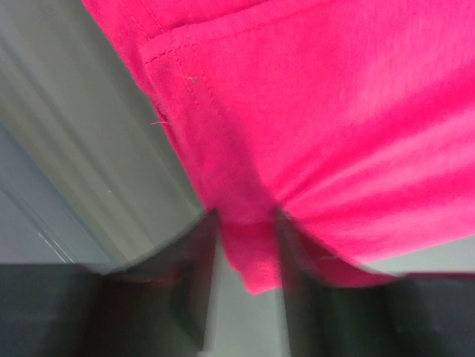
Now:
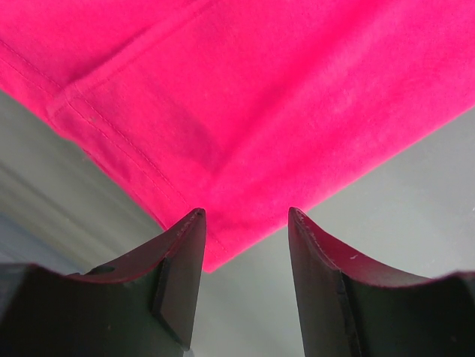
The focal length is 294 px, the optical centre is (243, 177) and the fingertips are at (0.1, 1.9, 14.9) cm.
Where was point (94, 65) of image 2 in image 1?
[211, 14]
